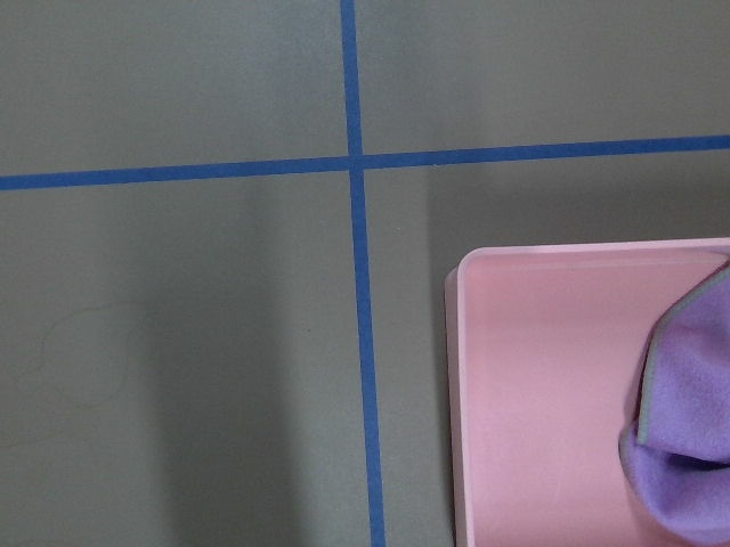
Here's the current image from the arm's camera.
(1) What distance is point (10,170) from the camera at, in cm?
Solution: 37.1 centimetres
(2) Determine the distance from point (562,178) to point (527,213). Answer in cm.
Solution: 3.6 centimetres
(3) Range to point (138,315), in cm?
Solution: 37.1 centimetres
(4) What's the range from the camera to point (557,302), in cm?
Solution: 37.1 centimetres
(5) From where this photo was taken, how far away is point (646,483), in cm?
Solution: 35.5 centimetres
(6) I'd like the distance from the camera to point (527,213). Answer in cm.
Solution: 37.4 centimetres
